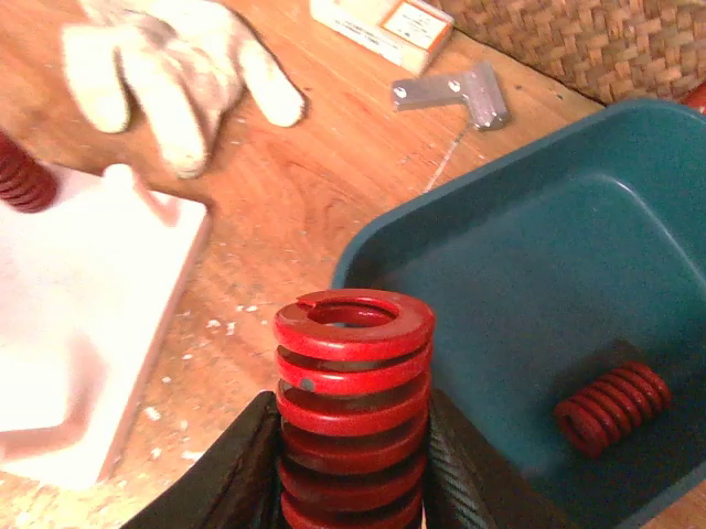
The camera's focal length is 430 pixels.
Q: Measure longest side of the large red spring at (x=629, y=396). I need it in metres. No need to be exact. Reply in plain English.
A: The longest visible dimension of the large red spring at (x=629, y=396) is 0.06 meters.
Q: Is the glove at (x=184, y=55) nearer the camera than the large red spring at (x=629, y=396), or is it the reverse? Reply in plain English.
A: Looking at the glove at (x=184, y=55) and the large red spring at (x=629, y=396), what sits nearer the lens is the large red spring.
